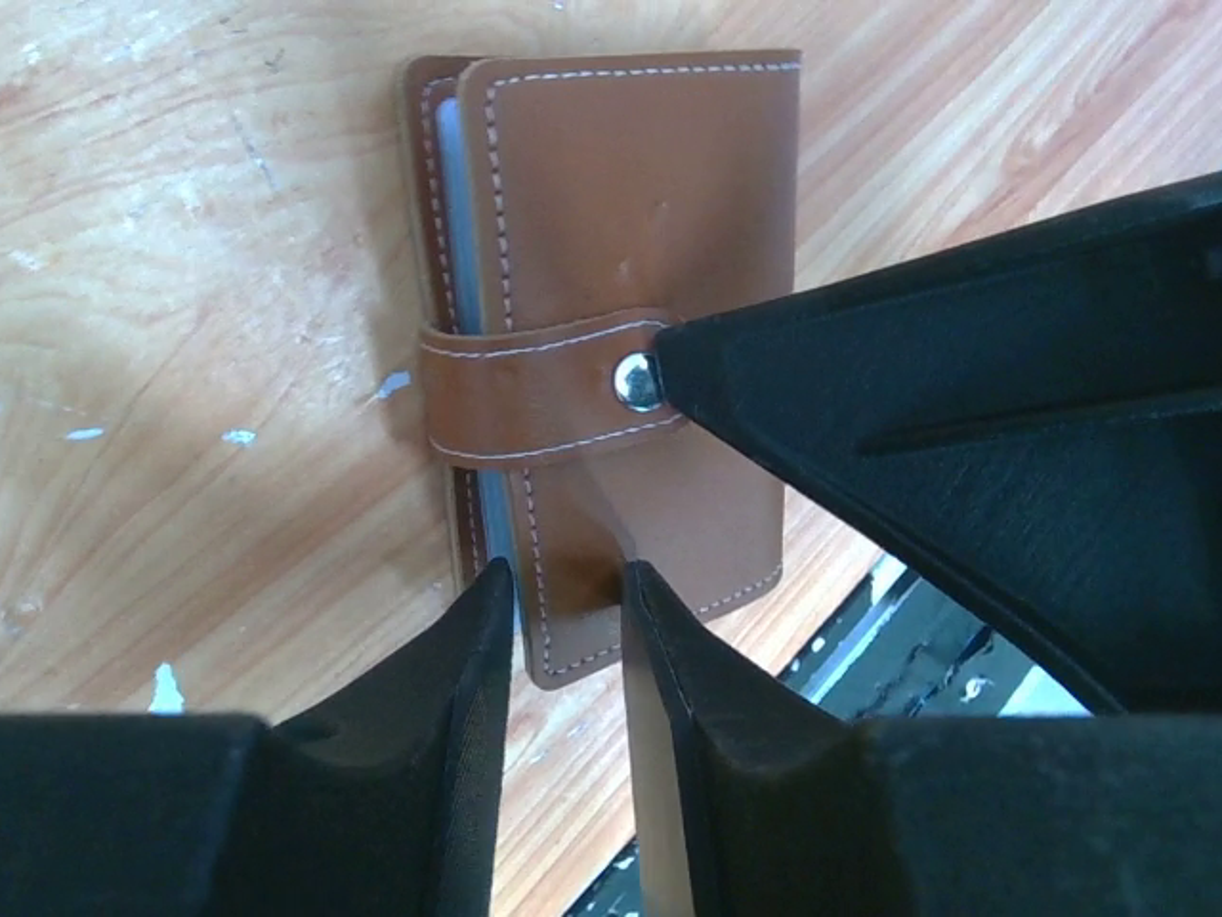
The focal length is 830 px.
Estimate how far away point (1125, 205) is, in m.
0.09
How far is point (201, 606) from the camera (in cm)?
13.2
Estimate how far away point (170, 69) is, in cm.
11.0
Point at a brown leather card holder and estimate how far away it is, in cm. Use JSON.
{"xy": [606, 209], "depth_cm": 12.9}
